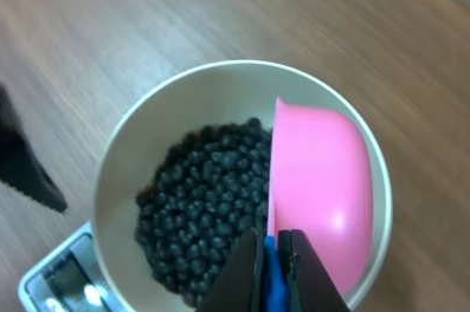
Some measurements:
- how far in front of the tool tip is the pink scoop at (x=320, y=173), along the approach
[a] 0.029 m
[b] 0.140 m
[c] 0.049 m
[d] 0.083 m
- [a] 0.029 m
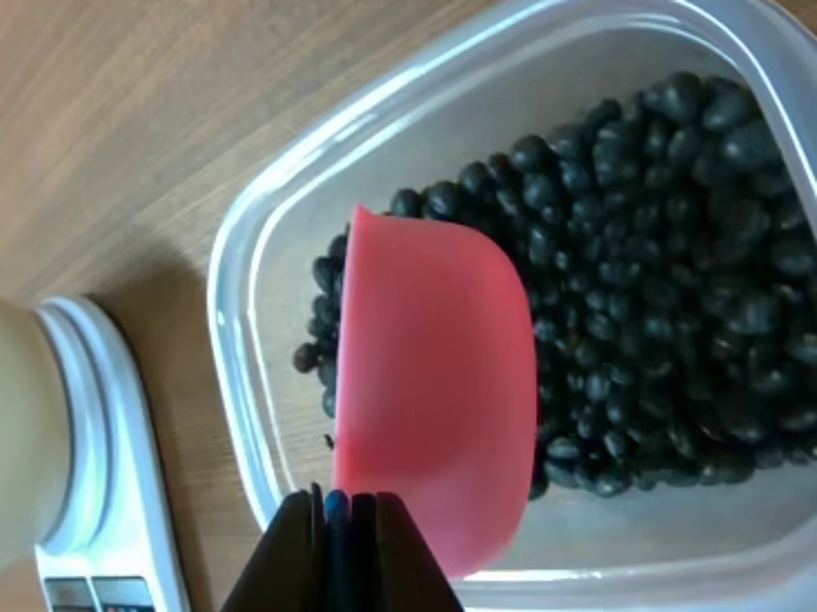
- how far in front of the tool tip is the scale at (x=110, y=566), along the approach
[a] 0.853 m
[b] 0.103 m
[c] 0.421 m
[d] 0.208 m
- [d] 0.208 m
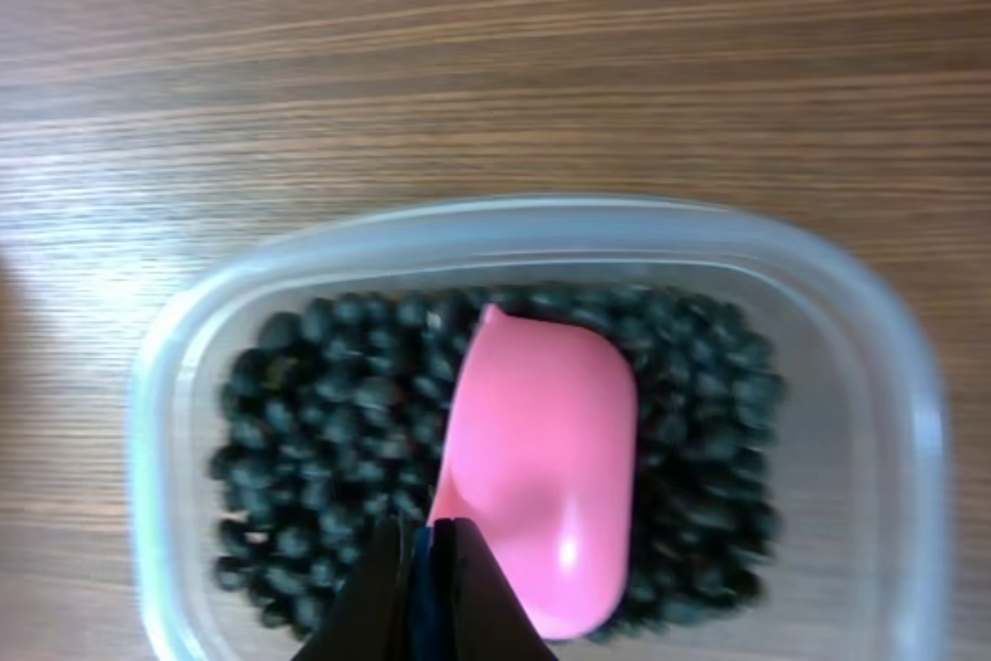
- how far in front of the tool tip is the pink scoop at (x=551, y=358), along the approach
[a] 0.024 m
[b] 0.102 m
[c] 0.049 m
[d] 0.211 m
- [c] 0.049 m
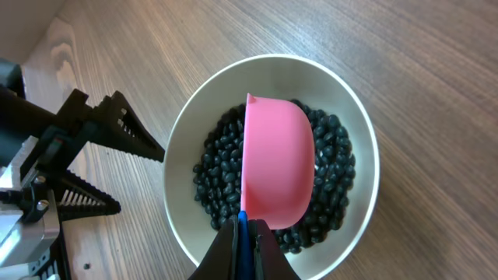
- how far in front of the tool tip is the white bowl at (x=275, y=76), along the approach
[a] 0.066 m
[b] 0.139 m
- [b] 0.139 m
